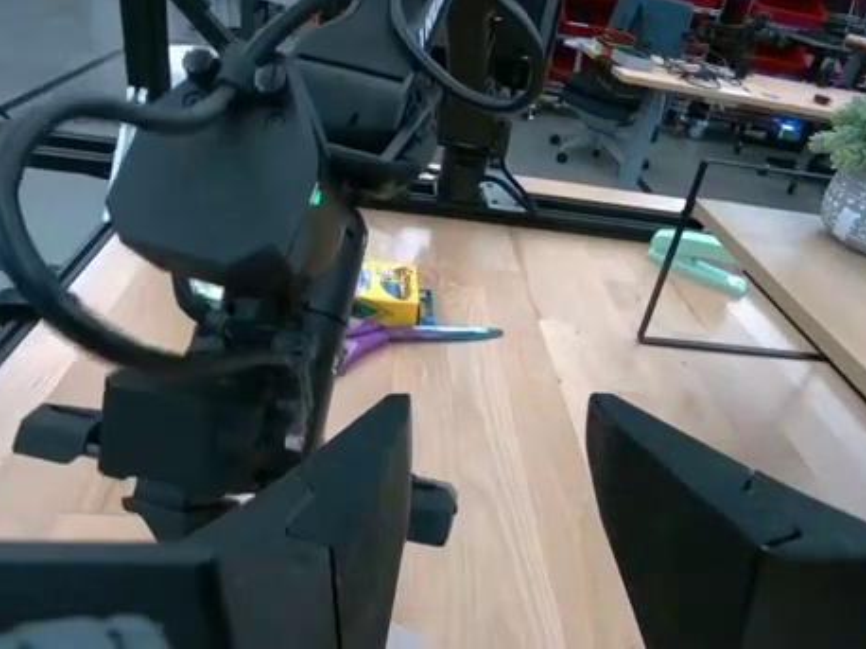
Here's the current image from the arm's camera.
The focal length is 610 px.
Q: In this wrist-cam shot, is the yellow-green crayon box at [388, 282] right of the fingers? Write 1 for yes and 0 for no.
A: 0
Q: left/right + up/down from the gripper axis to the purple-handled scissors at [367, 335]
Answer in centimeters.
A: Left: 7.1 centimeters, then down: 14.3 centimeters.
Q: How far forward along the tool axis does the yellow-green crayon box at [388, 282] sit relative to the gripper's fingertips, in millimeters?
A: 425 millimeters.
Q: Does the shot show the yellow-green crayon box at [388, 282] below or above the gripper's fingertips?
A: Above.
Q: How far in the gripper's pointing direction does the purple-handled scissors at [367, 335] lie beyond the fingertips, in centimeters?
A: 37.4 centimeters.
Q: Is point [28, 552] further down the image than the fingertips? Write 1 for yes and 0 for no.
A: 1.
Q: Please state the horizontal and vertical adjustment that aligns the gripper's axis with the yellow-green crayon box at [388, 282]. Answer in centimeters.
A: Left: 5.7 centimeters, then down: 11.3 centimeters.
